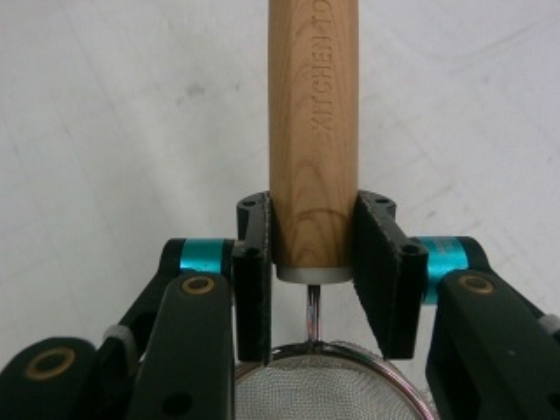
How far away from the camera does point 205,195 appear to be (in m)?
0.17

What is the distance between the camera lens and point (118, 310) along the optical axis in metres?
0.15

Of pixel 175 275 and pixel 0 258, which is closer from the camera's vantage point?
pixel 175 275

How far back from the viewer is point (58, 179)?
172 mm

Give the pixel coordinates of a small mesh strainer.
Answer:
(331, 389)

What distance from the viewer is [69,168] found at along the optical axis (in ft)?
0.57

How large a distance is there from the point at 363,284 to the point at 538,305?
106mm

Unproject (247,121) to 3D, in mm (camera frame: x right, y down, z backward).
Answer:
(-16, -43, -185)

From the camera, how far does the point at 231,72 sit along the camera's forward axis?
196 millimetres

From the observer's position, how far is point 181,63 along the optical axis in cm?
19.8

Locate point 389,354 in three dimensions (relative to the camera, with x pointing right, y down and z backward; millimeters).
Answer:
(23, 30, -80)

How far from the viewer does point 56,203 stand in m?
0.17

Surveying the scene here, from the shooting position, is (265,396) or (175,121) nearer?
(265,396)

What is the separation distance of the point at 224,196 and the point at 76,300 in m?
0.07

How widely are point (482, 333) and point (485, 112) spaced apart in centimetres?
16.5

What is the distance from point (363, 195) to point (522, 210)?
0.11 metres

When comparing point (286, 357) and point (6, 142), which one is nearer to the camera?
point (286, 357)

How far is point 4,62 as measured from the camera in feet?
0.64
